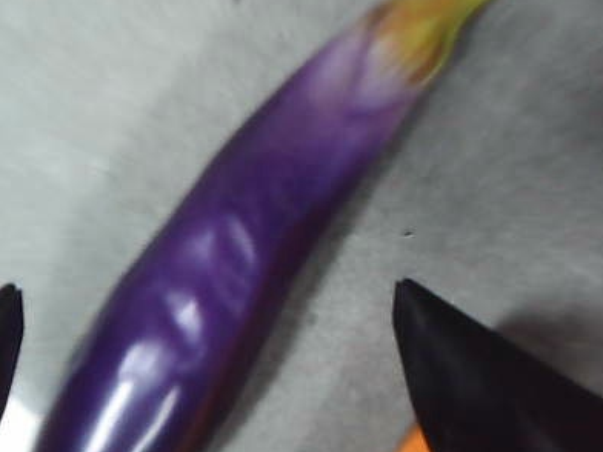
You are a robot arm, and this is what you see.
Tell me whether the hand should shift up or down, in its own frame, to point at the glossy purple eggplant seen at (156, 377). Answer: down
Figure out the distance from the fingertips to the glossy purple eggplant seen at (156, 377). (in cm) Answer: roughly 6.6 cm
